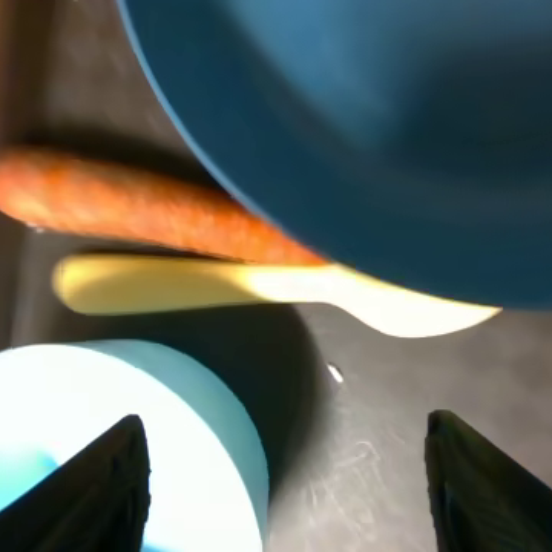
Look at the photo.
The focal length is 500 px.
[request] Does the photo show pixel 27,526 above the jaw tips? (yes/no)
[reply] No.
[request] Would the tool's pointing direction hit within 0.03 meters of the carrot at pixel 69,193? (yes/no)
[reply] No.
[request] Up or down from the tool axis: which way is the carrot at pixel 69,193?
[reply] Shift up.
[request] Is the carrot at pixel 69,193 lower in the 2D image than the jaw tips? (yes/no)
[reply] No.
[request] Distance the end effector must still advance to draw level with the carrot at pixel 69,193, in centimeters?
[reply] That'd be 8.0 centimeters.
